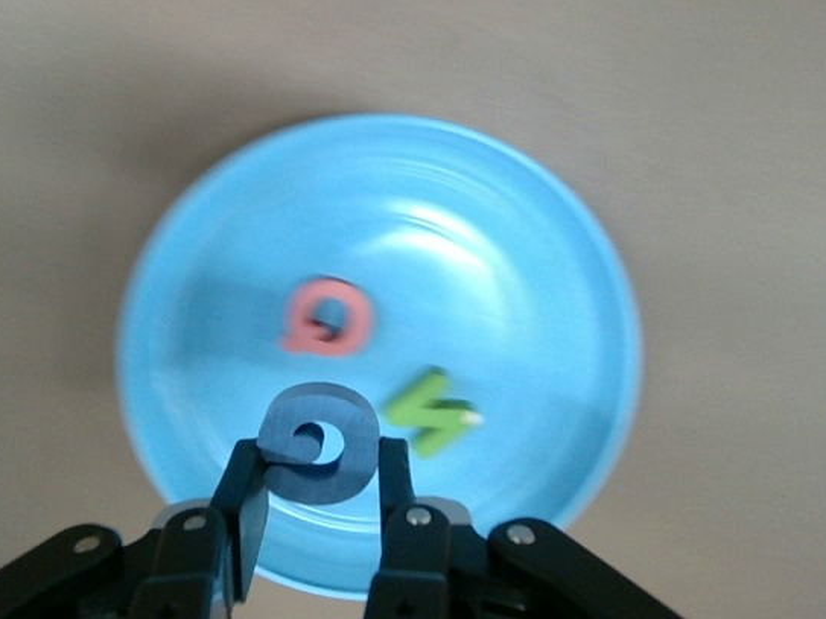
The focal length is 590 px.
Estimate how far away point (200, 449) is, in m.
0.241
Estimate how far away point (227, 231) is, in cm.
22.5
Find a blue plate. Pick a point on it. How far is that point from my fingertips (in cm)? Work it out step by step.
Where the fingertips would meet: at (320, 470), depth ≈ 16.4 cm
Blue plate: at (493, 280), depth ≈ 23.7 cm
Forward = object depth - fingertip depth = 23.7 - 16.4 = 7.3 cm
Right of the fingertips ≈ 6.5 cm
Down from the fingertips ≈ -5.0 cm
Straight-line distance = √(forward² + right² + down²) = √(7.3² + 6.5² + (-5.0)²) = 11.0 cm
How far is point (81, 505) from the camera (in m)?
0.260
